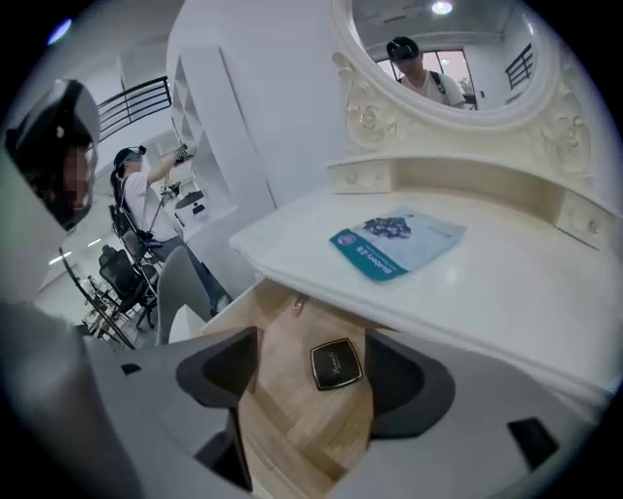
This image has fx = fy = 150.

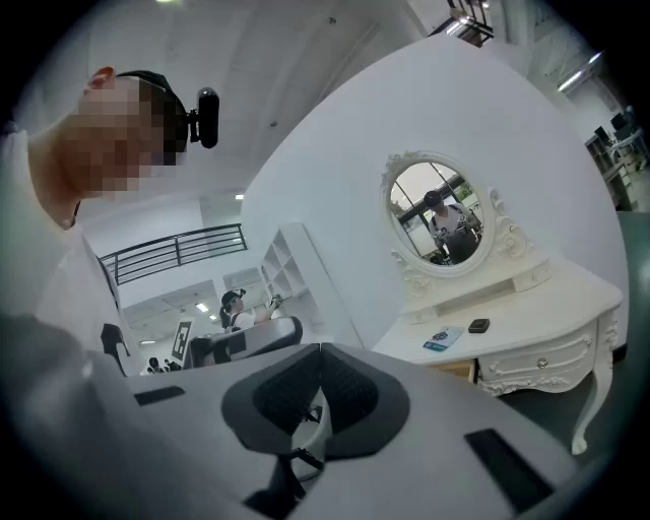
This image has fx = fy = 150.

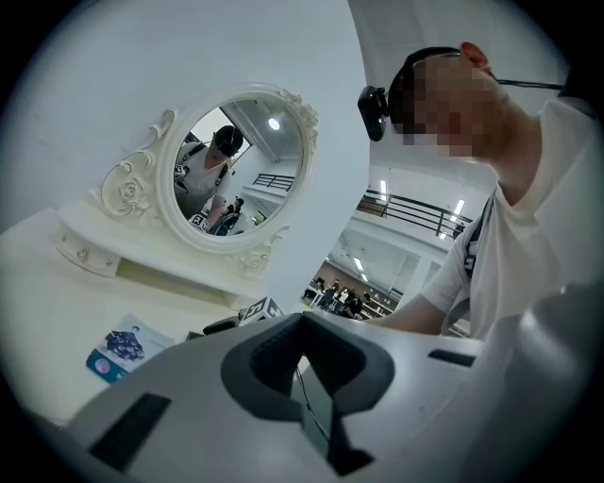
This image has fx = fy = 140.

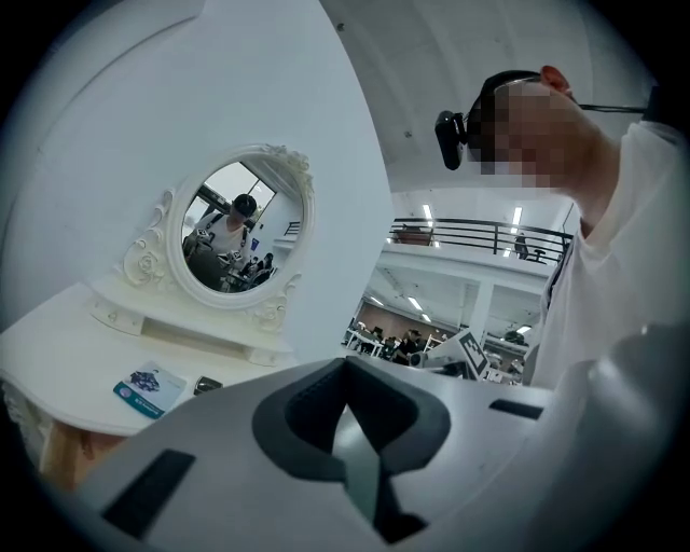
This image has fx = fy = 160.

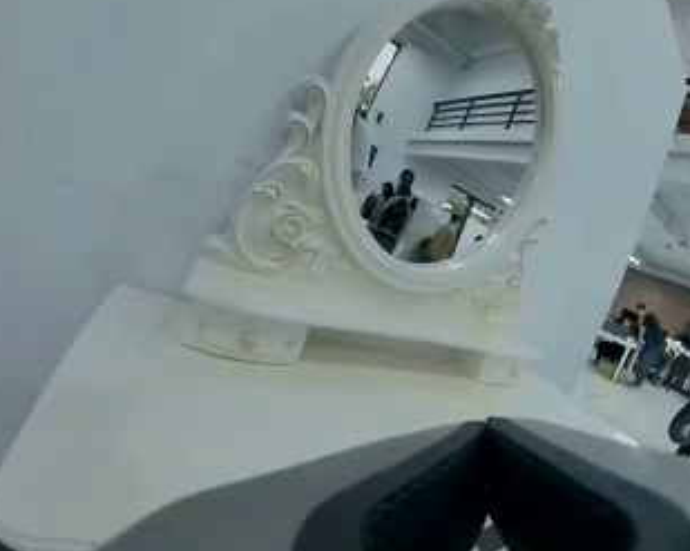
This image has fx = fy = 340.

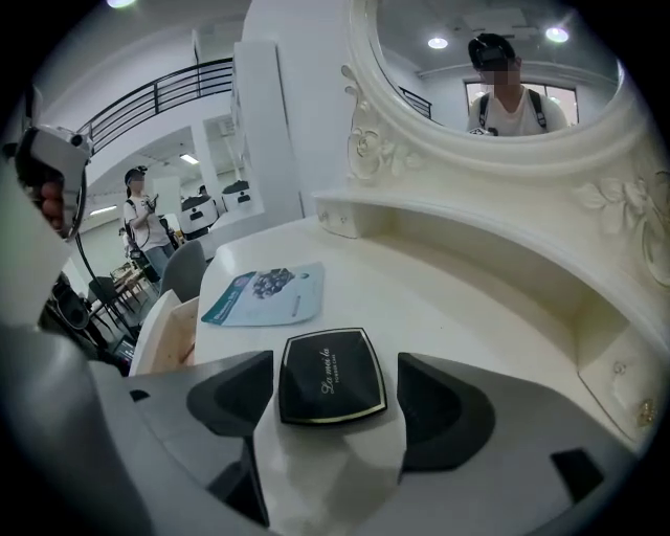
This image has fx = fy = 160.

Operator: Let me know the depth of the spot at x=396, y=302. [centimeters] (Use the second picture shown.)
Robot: 96.2 centimeters
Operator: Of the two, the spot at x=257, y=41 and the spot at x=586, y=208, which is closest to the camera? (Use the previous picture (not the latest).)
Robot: The spot at x=257, y=41
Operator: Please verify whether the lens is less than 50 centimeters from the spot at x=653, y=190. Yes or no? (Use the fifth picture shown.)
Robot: No
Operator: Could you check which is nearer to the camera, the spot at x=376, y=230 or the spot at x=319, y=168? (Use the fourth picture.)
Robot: The spot at x=319, y=168
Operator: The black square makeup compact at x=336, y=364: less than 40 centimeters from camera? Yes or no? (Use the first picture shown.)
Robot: Yes
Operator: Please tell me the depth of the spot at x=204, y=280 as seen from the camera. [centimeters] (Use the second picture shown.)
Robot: 250.0 centimeters
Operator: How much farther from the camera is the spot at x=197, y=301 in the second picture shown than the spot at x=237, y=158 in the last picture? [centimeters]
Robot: 50.4 centimeters
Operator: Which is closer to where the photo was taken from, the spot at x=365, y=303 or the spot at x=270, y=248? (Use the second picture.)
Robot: The spot at x=365, y=303
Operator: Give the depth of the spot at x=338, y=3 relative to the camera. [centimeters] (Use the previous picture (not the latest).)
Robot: 49.6 centimeters
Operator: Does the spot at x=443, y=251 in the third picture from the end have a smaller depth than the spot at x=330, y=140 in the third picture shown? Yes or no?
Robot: No
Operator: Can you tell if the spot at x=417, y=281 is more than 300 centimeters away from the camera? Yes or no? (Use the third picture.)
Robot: No
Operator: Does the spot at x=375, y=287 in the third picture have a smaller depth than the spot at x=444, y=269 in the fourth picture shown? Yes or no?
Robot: No
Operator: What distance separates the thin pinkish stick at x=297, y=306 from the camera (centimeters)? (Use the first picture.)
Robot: 29.8 centimeters
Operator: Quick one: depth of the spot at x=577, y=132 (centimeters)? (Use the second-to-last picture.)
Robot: 66.4 centimeters
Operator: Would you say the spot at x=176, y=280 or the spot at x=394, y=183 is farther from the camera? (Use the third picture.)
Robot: The spot at x=394, y=183
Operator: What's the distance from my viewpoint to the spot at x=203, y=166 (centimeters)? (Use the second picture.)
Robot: 288.7 centimeters
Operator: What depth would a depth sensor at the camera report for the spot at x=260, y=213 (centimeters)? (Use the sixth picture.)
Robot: 89.0 centimeters
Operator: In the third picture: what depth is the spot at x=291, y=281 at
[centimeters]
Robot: 88.9 centimeters
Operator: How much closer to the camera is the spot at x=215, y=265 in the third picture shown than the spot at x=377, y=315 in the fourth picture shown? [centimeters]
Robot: 503.7 centimeters
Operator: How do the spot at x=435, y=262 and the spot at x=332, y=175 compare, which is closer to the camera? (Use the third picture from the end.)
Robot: The spot at x=332, y=175
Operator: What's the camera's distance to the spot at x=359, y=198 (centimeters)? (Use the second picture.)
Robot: 96.2 centimeters
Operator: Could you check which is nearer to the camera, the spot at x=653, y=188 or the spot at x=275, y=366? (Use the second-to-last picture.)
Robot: The spot at x=275, y=366
